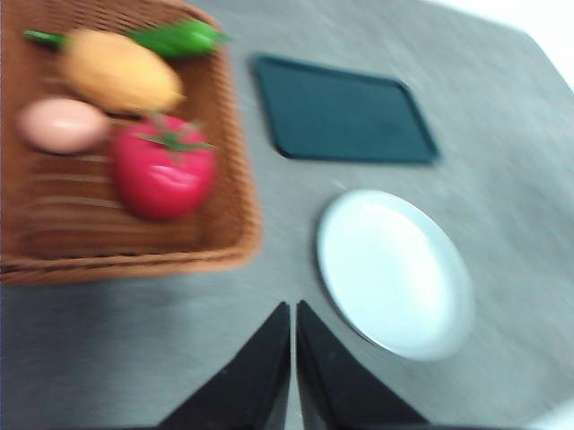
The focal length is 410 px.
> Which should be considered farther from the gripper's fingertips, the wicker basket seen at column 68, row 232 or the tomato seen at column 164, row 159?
wicker basket
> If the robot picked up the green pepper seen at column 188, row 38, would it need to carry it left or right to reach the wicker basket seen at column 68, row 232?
left
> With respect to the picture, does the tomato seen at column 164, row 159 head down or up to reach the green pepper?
up
